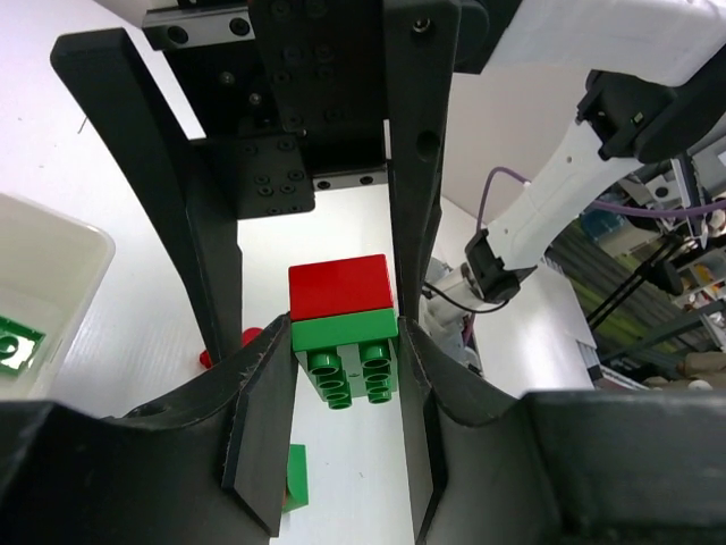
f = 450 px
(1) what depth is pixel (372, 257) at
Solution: 14.3 cm
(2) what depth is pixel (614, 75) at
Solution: 37.1 cm
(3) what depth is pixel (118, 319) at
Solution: 36.5 cm
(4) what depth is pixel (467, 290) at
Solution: 60.6 cm
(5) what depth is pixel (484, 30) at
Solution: 21.8 cm
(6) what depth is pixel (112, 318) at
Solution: 36.3 cm
